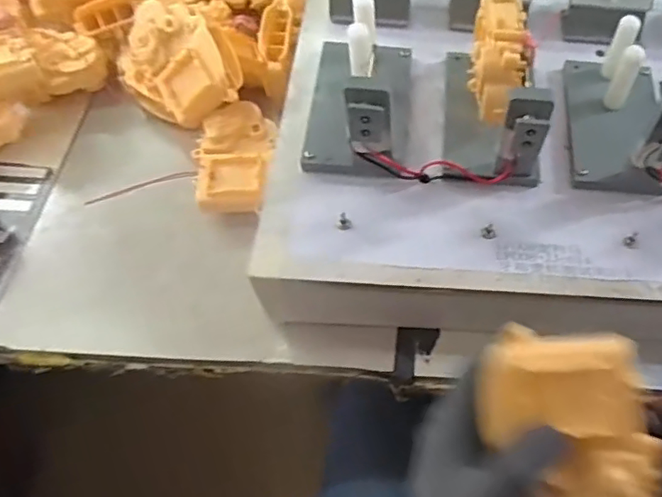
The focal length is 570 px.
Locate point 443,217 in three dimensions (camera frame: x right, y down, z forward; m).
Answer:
(0.080, -0.021, 0.382)

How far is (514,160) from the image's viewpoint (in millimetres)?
362

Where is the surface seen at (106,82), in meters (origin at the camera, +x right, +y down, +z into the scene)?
(-0.190, -0.147, 0.570)

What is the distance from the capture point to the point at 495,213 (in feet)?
1.24

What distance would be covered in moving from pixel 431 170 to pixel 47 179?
33.6cm

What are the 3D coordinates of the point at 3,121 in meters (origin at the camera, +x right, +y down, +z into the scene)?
(-0.260, -0.104, 0.548)

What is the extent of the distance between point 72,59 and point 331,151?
28.1 cm

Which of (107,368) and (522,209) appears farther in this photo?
(107,368)

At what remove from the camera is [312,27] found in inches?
18.98

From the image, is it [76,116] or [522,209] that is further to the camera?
[76,116]

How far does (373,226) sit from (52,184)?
302mm

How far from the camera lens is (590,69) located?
0.42m

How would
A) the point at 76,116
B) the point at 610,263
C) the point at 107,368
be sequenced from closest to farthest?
1. the point at 610,263
2. the point at 107,368
3. the point at 76,116

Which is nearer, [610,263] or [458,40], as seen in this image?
[610,263]

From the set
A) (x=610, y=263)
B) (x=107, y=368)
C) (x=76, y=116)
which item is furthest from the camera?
(x=76, y=116)

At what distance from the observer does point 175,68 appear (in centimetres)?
50.4

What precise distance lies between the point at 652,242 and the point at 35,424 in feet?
3.85

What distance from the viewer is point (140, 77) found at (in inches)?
21.12

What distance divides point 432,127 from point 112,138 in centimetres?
29.6

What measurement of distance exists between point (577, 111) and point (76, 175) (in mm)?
422

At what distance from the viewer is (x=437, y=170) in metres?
0.40

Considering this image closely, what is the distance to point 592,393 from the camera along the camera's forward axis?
22.7 centimetres

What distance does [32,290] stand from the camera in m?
0.49
